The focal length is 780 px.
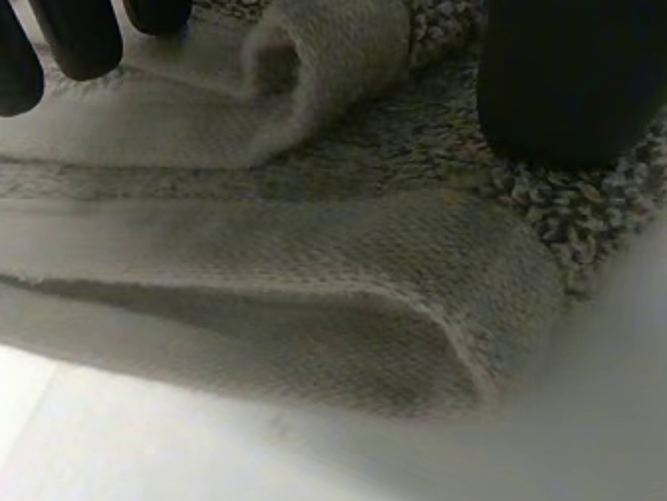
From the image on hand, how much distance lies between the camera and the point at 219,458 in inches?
4.98

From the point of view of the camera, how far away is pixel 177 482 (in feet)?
0.420

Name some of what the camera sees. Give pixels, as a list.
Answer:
- towel (270, 267)

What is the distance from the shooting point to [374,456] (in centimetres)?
11.6

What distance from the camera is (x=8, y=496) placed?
0.476 feet

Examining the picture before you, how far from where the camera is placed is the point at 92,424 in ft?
0.469

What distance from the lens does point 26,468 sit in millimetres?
147

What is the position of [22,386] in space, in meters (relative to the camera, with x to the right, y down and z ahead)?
(-0.064, 0.028, 0.158)

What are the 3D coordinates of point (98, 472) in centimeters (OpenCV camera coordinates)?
(-4.1, 3.9, 13.7)

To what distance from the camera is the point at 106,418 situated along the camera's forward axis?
14.2 cm

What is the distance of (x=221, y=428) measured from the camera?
0.129 metres
